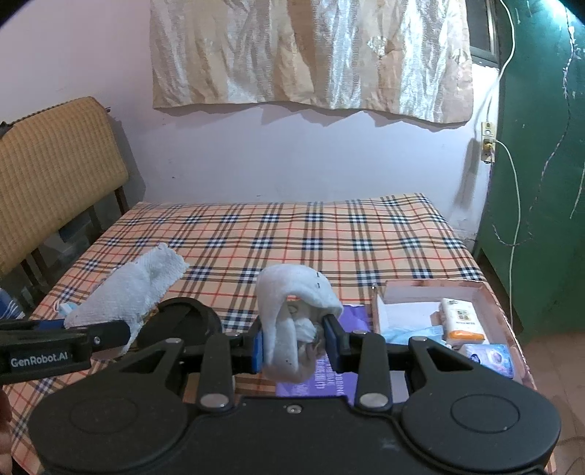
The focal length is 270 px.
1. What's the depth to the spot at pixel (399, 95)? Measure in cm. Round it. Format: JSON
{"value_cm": 81}
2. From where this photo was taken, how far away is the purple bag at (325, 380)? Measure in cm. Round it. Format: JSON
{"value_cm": 22}
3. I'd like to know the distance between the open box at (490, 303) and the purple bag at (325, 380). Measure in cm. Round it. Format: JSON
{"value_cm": 29}
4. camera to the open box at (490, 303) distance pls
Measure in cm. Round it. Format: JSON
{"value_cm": 33}
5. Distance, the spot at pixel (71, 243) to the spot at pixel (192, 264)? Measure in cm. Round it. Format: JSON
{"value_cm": 140}
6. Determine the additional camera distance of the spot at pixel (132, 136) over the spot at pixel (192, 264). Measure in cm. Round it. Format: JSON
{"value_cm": 54}
